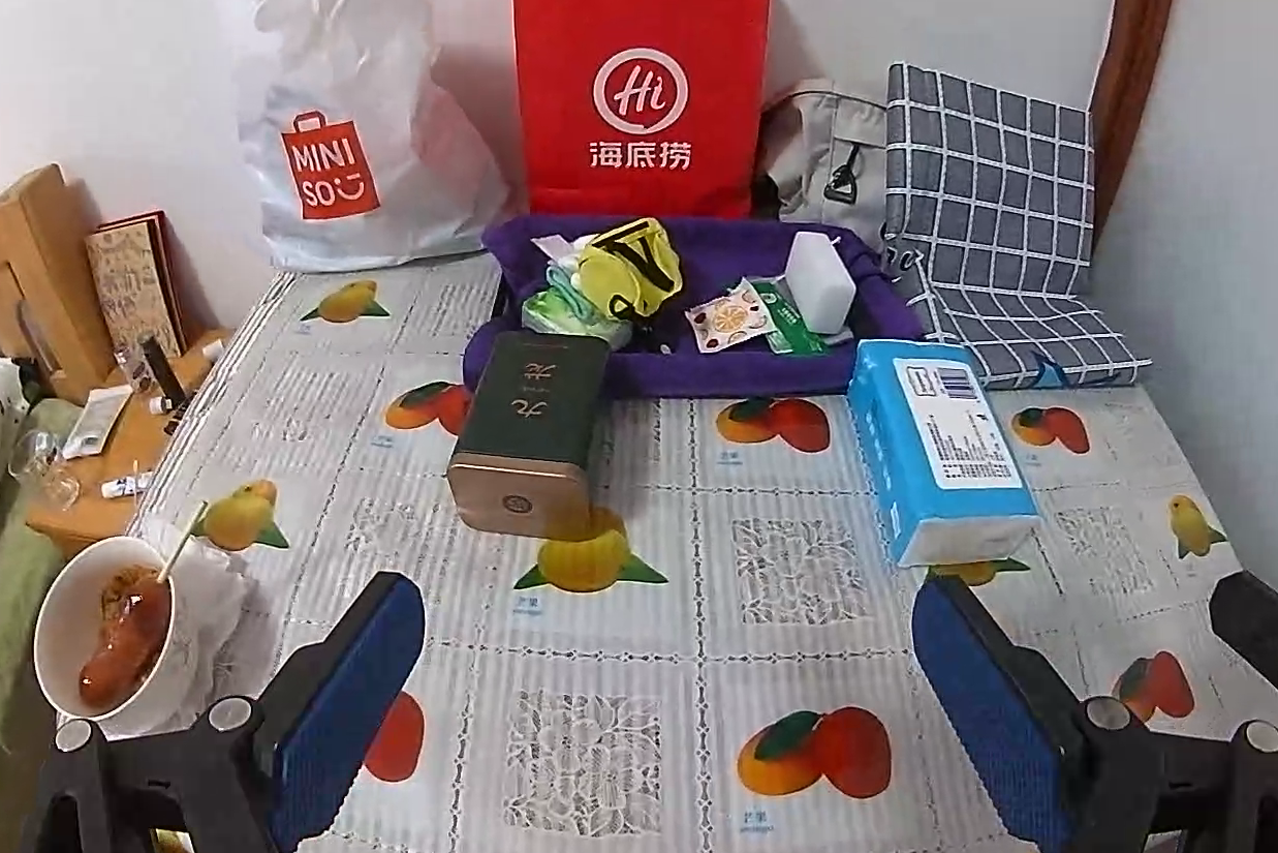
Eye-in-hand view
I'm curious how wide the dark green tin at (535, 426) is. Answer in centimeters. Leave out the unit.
7.8
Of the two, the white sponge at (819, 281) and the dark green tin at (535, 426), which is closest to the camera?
dark green tin
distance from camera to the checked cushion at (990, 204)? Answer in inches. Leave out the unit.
21.7
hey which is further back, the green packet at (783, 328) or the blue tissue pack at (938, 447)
green packet
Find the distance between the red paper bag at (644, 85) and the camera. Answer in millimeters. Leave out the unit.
529
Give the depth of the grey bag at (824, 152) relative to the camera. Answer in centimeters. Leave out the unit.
59.8
